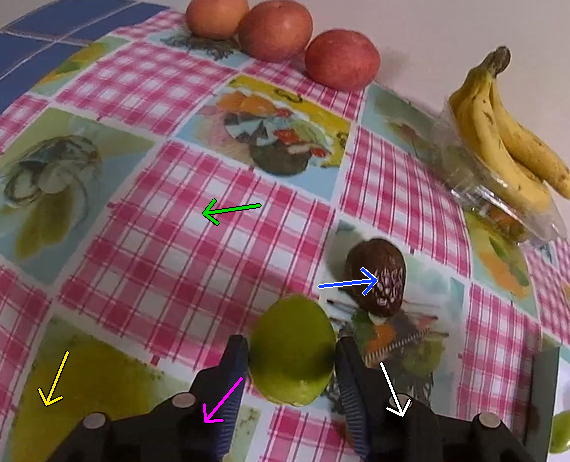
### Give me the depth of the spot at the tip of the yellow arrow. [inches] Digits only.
3.6

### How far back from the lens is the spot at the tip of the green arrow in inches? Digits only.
6.7

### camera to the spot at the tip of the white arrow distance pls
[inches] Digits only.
2.5

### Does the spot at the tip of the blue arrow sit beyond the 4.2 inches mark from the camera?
yep

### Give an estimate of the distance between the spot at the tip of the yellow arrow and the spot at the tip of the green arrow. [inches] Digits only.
5.3

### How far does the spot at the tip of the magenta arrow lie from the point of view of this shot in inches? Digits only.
2.6

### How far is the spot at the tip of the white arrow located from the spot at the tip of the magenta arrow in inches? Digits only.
2.0

